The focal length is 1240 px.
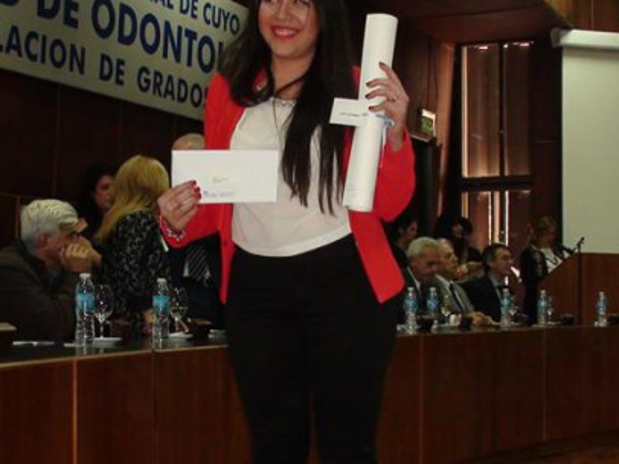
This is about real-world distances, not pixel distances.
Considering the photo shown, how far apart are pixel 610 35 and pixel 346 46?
24.9ft

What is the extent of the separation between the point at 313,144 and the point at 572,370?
14.5 ft

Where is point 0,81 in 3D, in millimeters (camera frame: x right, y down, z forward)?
(-1151, -559, 4636)

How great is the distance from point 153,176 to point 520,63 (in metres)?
6.26

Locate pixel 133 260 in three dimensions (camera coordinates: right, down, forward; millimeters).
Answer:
(-514, 82, 3612)

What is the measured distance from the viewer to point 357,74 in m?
2.10

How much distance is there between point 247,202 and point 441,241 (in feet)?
14.4

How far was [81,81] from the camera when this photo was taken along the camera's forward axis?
4916mm

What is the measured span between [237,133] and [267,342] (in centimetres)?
37

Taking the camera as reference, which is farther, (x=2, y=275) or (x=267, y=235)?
(x=2, y=275)

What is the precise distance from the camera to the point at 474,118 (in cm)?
966

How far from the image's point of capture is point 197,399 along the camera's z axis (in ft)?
9.55

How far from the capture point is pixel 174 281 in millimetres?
3564

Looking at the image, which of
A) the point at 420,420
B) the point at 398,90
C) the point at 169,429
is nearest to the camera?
the point at 398,90

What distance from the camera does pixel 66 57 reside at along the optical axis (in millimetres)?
4825

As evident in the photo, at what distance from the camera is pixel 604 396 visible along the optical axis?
653 cm

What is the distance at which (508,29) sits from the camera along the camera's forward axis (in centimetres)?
909

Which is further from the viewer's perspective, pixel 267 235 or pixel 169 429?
pixel 169 429

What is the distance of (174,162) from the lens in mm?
2050

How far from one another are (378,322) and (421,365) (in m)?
2.64

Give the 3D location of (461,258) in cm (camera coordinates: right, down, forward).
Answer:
(98, 17, 807)

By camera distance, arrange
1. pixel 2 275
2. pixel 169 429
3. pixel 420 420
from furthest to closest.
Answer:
pixel 420 420
pixel 2 275
pixel 169 429

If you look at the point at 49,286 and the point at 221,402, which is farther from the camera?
the point at 49,286
